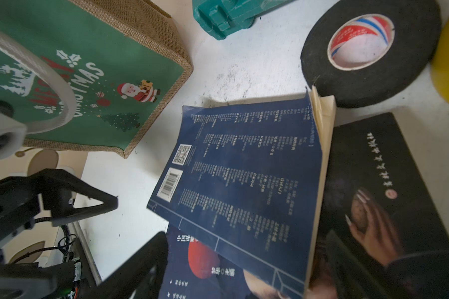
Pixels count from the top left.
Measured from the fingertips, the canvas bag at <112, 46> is 27.5 cm away.
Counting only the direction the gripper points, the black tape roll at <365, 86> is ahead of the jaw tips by 6.8 cm.
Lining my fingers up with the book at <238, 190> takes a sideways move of 0.5 cm to the left.
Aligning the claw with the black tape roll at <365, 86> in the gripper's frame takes 8.9 cm to the right and 6.9 cm up.
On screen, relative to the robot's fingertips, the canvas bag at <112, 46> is higher.
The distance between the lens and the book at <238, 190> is 14.7 cm.
